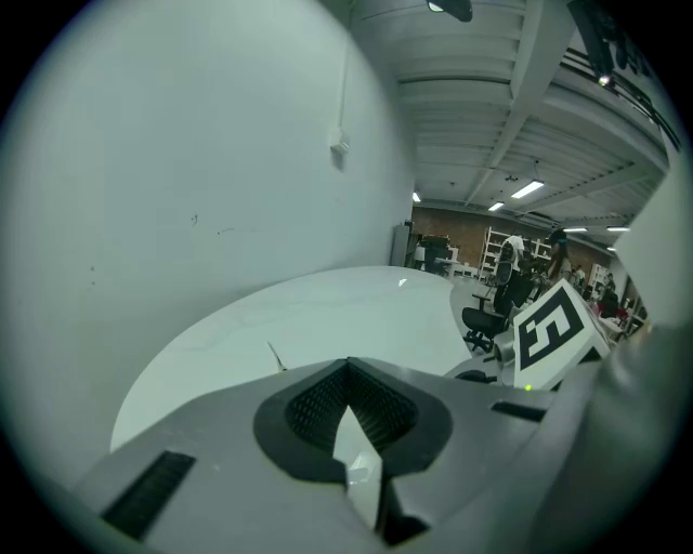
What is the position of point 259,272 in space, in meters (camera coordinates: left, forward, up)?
(0.262, 0.460, 0.015)

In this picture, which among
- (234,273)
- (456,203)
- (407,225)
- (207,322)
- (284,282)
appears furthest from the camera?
(456,203)

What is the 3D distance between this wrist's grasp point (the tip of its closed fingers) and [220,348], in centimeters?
25.7

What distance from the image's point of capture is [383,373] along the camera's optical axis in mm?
77

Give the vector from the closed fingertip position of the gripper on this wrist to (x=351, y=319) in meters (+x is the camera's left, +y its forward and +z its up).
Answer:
(-0.004, 0.258, -0.045)

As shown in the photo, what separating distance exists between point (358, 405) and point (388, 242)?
4.940 feet

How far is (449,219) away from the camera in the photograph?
4.435 meters

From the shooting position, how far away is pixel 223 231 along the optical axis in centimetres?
34.3

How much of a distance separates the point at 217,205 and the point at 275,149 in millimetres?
243

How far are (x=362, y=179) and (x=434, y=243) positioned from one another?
11.485 feet

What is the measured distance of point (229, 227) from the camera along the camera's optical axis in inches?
13.90

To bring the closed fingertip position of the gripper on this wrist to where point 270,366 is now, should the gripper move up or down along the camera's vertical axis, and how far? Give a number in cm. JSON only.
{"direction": "down", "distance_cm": 8.1}

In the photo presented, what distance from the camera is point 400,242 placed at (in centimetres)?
154.3

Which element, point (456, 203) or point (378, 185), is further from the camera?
point (456, 203)

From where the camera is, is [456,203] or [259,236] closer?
[259,236]

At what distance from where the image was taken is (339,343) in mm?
287

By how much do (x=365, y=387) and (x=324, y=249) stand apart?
2.173 feet

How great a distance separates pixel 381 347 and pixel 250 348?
230 mm

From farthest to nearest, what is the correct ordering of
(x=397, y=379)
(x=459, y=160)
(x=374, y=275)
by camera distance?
(x=459, y=160) → (x=374, y=275) → (x=397, y=379)

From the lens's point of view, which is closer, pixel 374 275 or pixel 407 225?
pixel 374 275

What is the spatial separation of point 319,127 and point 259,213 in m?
0.431

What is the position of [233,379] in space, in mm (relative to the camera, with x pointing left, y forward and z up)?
(156, 178, -142)

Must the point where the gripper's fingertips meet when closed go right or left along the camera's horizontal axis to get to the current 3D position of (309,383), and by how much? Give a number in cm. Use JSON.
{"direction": "left", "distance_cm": 2.5}

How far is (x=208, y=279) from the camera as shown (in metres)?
0.333

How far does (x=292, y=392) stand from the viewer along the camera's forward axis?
0.060 m

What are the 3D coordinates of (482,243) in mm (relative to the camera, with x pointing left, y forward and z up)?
(-4179, 4112, 1022)

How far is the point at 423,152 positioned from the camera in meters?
2.416
